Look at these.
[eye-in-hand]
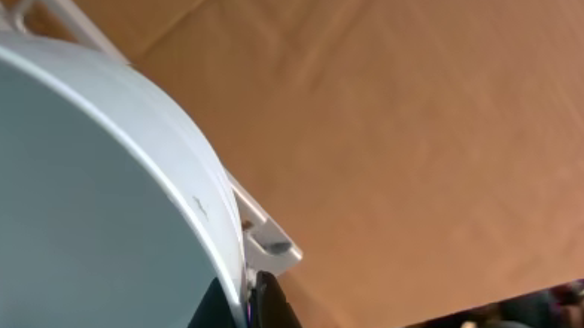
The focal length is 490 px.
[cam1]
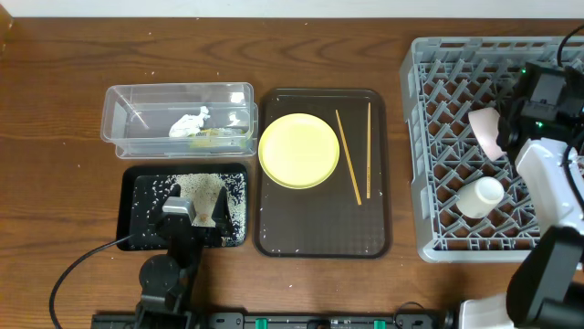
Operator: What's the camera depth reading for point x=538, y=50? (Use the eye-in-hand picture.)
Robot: 36.0 cm.
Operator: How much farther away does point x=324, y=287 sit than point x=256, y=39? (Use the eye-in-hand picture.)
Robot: Looks like 16.6 cm.
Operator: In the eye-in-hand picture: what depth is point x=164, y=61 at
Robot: Roughly 40.0 cm.
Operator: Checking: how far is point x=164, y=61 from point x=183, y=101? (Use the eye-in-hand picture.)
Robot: About 4.1 cm apart.
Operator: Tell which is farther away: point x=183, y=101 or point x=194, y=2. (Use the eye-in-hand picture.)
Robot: Point x=183, y=101.
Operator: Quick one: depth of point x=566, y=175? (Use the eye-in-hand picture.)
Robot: Somewhere near 42.2 cm.
